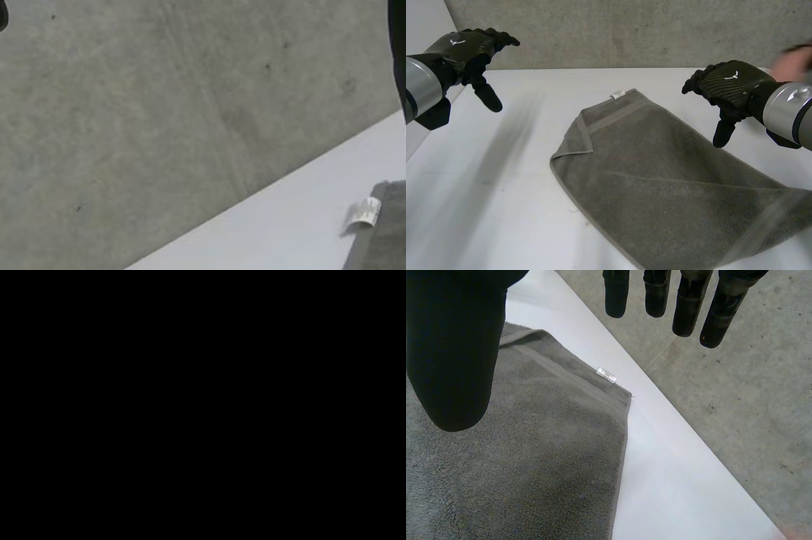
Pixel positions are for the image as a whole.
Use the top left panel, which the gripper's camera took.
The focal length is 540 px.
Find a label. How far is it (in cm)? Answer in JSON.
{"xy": [362, 214], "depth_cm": 57.5}
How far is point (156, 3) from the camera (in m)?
0.656
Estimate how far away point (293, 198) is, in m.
0.695
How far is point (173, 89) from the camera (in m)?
0.683
